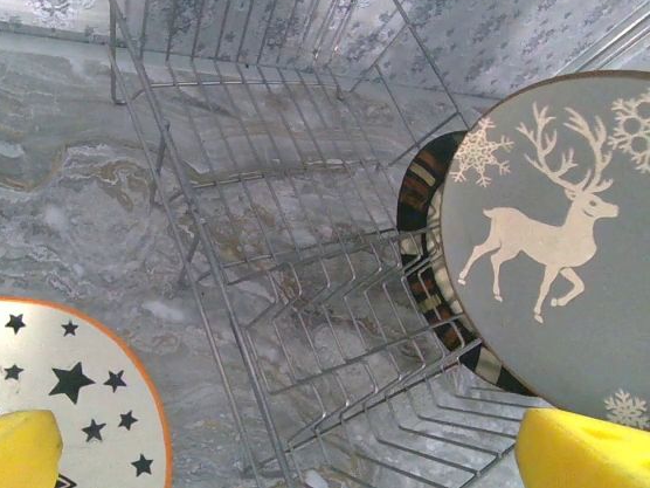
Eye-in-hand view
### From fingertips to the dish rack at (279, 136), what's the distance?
about 0.440 m

